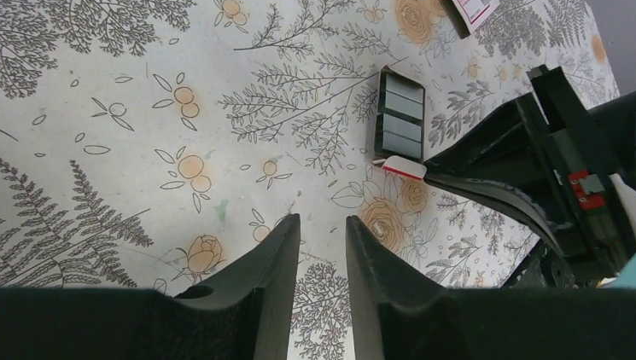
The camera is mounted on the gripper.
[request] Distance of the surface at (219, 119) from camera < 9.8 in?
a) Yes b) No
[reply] a)
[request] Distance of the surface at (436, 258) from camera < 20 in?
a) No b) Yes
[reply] b)
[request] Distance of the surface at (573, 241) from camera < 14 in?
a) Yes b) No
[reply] a)
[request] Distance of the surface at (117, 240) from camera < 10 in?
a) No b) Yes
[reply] b)
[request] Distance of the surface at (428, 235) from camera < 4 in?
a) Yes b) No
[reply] b)
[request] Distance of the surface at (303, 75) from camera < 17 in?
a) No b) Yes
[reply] b)
